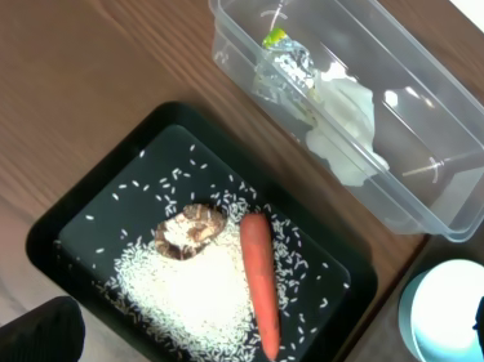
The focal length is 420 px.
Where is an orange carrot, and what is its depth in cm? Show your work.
Pixel: (257, 246)
Edges: (252, 215), (271, 359)
Size in the image = sqrt((271 - 252)^2 + (359 - 215)^2) = 145 px
Actual size ≈ 13.3 cm
Distance = focal length * actual size / size in the image = 420 * 13.3 / 145 = 38.5 cm
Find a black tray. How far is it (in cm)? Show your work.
Pixel: (67, 236)
Edges: (141, 351), (278, 185)
Size in the image = sqrt((278 - 141)^2 + (351 - 185)^2) = 215 px
Actual size ≈ 19.8 cm
Distance = focal length * actual size / size in the image = 420 * 19.8 / 215 = 38.7 cm
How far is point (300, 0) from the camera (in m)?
0.459
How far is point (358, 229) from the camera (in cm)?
45.2
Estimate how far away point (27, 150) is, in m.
0.380
